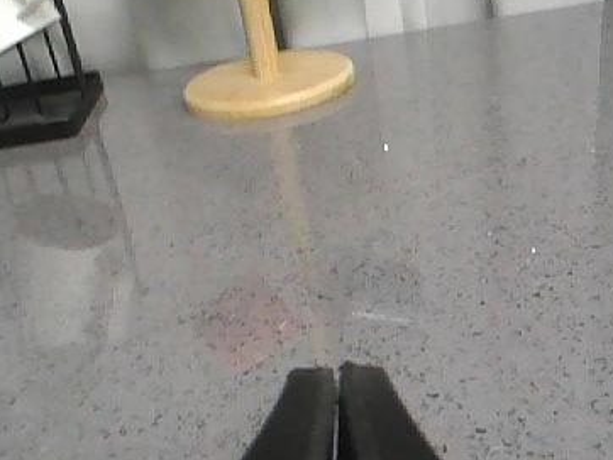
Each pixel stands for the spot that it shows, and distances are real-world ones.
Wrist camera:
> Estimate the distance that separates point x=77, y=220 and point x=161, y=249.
around 3.1 inches
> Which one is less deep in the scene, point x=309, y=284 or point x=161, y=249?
point x=309, y=284
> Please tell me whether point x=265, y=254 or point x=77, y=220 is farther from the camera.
point x=77, y=220
